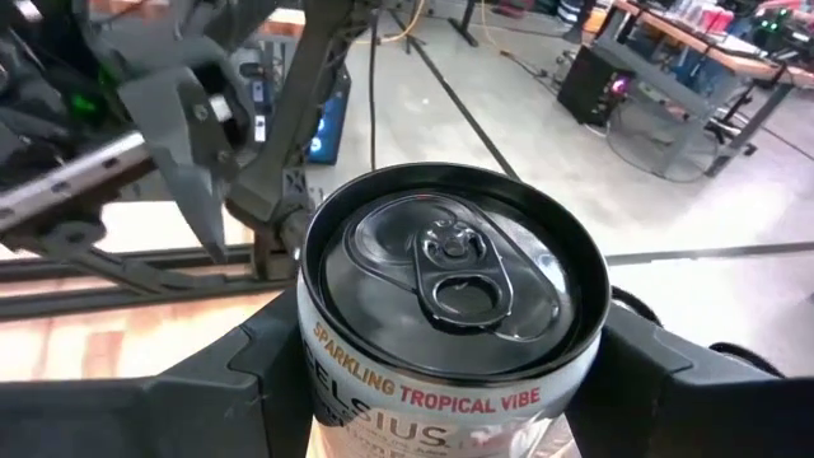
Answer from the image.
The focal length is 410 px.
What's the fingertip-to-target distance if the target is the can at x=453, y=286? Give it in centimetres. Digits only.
4.0

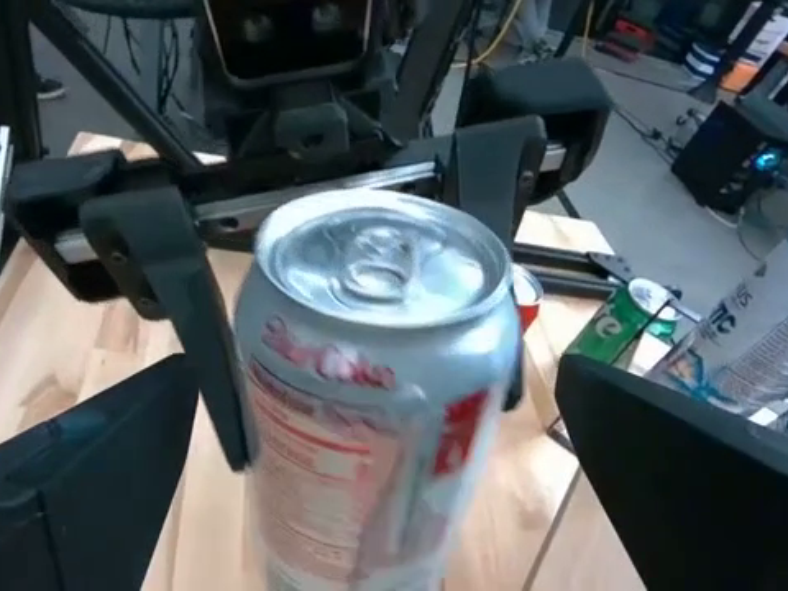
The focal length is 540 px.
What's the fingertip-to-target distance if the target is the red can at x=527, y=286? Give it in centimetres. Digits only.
39.0

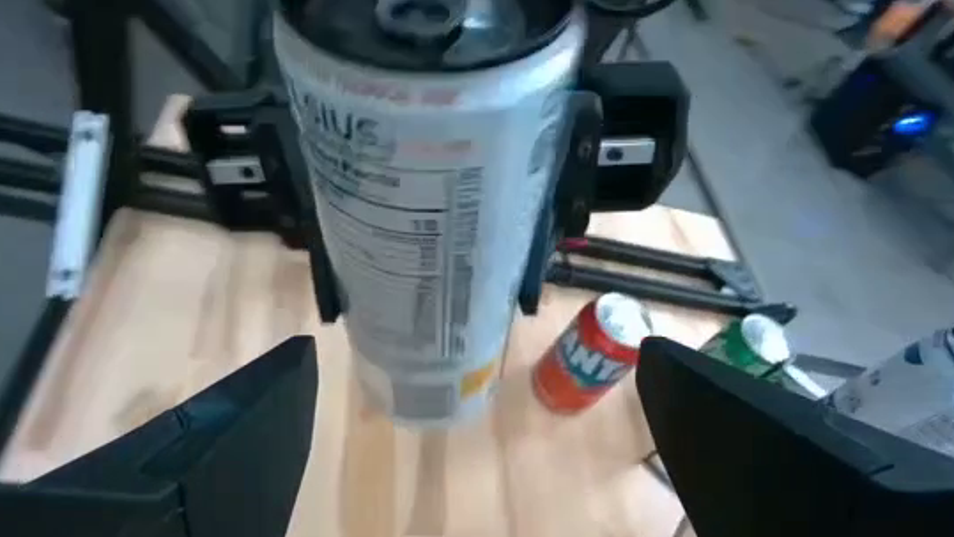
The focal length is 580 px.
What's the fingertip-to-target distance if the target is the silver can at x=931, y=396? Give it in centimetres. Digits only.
28.8

